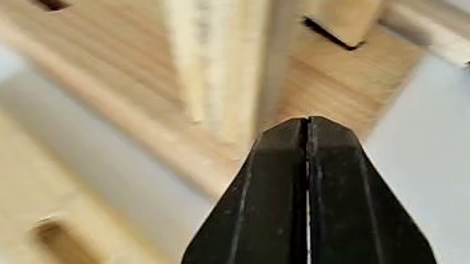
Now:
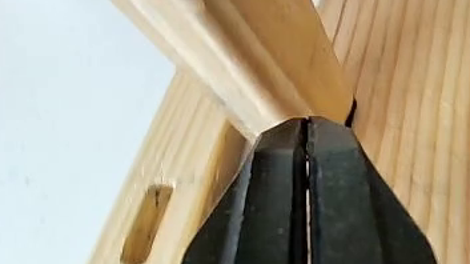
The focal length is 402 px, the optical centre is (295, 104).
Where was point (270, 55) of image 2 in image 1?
moved
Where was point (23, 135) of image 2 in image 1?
out of view
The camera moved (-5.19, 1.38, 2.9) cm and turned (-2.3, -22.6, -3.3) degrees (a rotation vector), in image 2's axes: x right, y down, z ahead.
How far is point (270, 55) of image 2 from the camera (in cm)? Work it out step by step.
Match in image 1: it moved, so can't triangulate
Estimated depth ≈ 9.7 cm
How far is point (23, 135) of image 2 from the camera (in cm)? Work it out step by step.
Match in image 1: out of view, so can't triangulate
Estimated depth ≈ 18.9 cm
